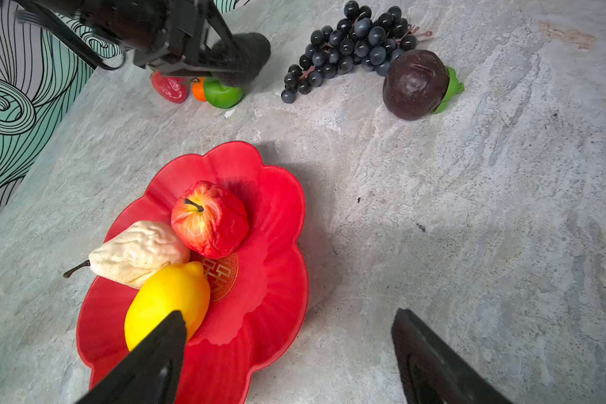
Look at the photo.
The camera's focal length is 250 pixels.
1. Suppose scene points in front of the lens get negative z values. Which object's z is the minimum of the two, the yellow lemon or the dark fruit located at column 289, row 94? Format: JSON
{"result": "the dark fruit"}
2. To centre the yellow lemon, which direction would be productive to pan, right or left? Format: JSON
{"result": "left"}
3. Taking image rows numbered from the top, is the row of the yellow lemon minus the row of the dark fruit located at column 289, row 94 negative or positive? Format: JSON
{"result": "positive"}
4. Should a centred tool travel away from or towards the right side of the frame to grab the red apple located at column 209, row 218? Format: JSON
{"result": "away from"}
5. Trimming the picture from its right side, which would disappear sooner: the yellow lemon or the dark fruit located at column 289, row 94? Format: JSON
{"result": "the dark fruit"}
